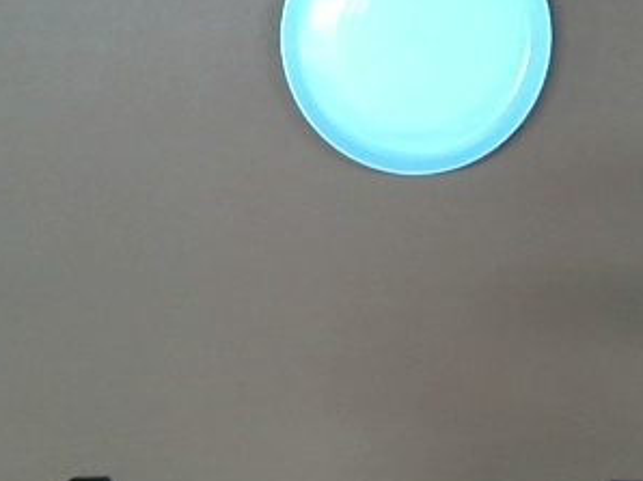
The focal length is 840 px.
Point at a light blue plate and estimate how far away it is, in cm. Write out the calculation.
Pixel: (417, 35)
Endpoints: (281, 36), (551, 36)
Size in pixels = 551 − 281 = 270 px
Physical size ≈ 18.5 cm
Distance = focal length × physical size ÷ size in pixels = 840 × 18.5 ÷ 270 = 57.6 cm
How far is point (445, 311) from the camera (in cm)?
62.5
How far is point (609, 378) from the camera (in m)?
0.629
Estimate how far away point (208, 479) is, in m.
0.661
